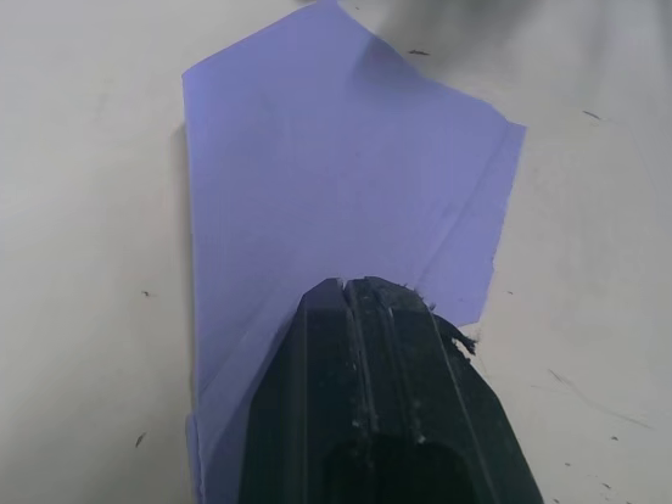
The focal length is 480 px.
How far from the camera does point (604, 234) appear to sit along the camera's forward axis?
12.9cm

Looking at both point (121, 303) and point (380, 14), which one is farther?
point (380, 14)

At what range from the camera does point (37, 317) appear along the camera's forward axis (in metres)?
0.10

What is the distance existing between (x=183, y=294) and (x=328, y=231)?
34 mm

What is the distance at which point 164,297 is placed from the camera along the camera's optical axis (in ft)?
0.33

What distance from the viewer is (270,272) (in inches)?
3.92

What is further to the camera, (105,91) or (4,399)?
(105,91)

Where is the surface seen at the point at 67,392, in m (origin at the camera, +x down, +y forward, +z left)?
(0.028, 0.092, 0.053)

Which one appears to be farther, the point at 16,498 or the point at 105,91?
the point at 105,91

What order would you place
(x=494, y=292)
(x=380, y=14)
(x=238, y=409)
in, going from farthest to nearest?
(x=380, y=14) → (x=494, y=292) → (x=238, y=409)

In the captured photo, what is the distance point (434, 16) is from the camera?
17.0 centimetres

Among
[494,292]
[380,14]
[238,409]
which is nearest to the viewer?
[238,409]

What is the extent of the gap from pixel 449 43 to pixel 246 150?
9.1cm

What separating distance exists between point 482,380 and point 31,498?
8.3cm

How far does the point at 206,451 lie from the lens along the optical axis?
0.263 feet

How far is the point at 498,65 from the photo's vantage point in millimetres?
163

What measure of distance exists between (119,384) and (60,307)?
2.3cm

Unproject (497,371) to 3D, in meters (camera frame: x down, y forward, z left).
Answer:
(0.025, 0.102, -0.034)

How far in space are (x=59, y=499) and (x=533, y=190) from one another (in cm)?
12.9

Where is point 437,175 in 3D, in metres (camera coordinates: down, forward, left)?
(-0.019, 0.123, -0.026)

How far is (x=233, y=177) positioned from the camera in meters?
0.11

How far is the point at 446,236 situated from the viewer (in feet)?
0.38
